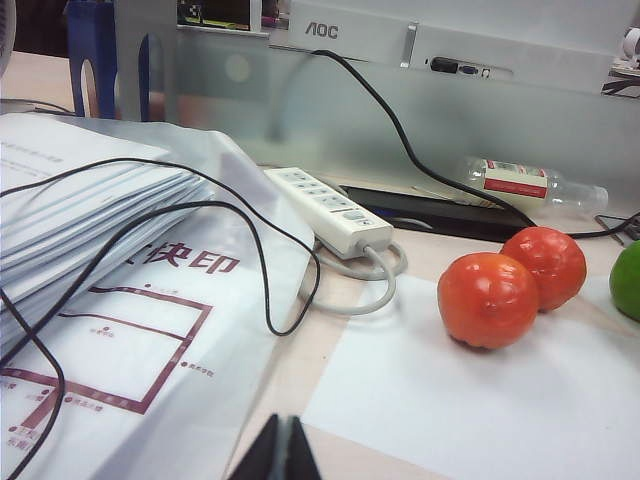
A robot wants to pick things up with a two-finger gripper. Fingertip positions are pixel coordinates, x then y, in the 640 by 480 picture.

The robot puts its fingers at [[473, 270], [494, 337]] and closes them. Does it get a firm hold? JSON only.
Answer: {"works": true}

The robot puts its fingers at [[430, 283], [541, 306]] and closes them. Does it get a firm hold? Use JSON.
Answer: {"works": true}

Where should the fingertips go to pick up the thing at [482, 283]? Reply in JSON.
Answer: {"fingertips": [[435, 273], [536, 330]]}

